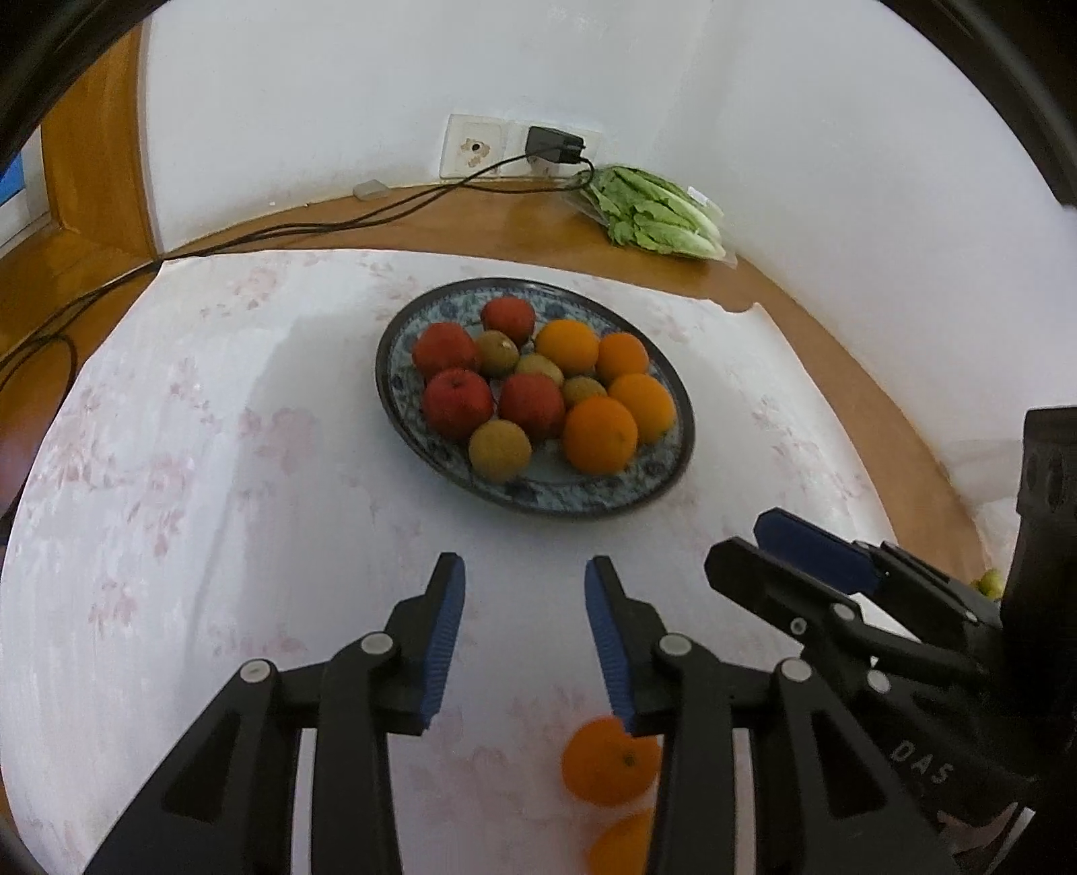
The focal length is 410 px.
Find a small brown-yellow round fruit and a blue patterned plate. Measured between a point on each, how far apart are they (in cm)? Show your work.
Small brown-yellow round fruit: pixel (499, 451), depth ~ 16.7 cm
Blue patterned plate: pixel (551, 490), depth ~ 18.4 cm
Offset in the image plane ~ 2.8 cm
Depth offset = 18.4 - 16.7 = 1.7 cm
Straight-line distance = sqrt(offset in the image plane**2 + depth offset**2) = sqrt(2.8**2 + 1.7**2) = 3.3 cm
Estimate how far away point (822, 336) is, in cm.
47.0
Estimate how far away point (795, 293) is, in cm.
51.4
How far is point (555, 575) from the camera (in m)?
0.17
